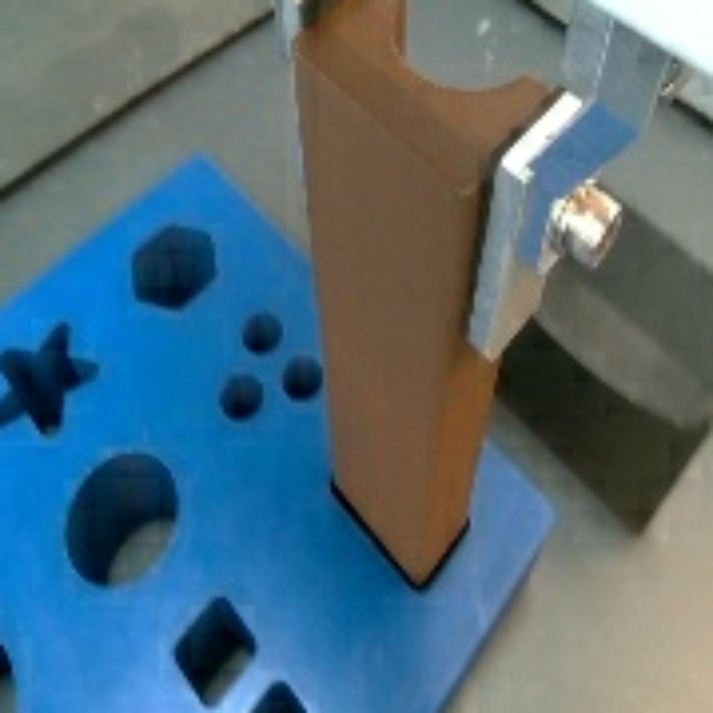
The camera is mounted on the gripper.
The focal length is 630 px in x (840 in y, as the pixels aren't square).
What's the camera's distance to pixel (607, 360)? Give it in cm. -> approximately 32.8 centimeters
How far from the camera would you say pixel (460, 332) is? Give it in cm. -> approximately 14.2 centimeters
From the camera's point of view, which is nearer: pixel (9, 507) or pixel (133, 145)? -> pixel (9, 507)
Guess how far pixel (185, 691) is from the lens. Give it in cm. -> approximately 21.5 centimeters
